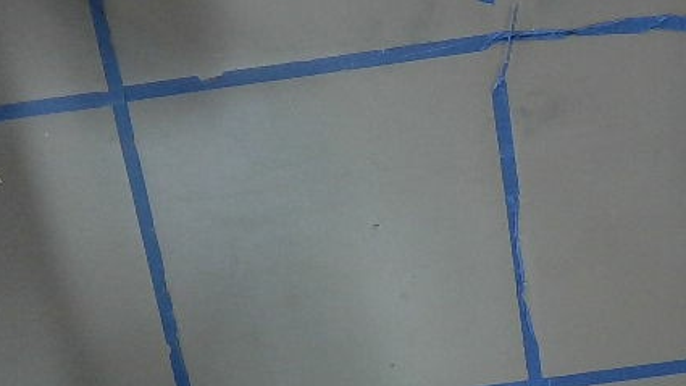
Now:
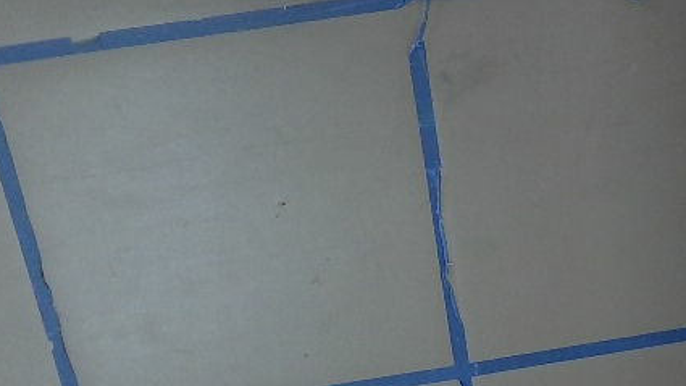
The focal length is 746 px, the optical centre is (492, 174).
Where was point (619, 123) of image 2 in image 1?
[685, 155]
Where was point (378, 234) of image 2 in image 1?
[460, 255]
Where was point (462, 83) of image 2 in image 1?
[539, 117]
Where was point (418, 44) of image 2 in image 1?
[501, 82]
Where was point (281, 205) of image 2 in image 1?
[374, 227]
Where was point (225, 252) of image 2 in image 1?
[323, 269]
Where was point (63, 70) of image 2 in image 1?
[191, 104]
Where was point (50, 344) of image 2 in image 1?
[168, 348]
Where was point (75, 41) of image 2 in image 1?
[202, 79]
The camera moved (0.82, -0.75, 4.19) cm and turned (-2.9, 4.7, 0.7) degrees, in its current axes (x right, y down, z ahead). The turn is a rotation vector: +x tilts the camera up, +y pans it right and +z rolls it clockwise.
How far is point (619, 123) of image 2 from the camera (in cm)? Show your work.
Match in image 1: (685, 155)
Lens distortion: small
Corrected for the turn = (685, 155) rotated by (2.9, -4.7, -0.7) degrees = (621, 116)
Shift in y = 116 - 123 = -7 px, too small to triangulate
Estimated depth ≈ 46.1 cm
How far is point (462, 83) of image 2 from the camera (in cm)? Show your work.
Match in image 1: (539, 117)
Lens distortion: small
Corrected for the turn = (539, 117) rotated by (2.9, -4.7, -0.7) degrees = (477, 79)
Shift in x = 477 - 462 = 15 px
Pixels from centre = 477 - 492 = -15 px
Depth = (focal length · move right - pixels from centre · move ahead) / shift = (746 · 0.82 - (-15) · 4.19) / 15 = (611.72 - (-62.85)) / 15 = 674.57 / 15 = 45.0 cm
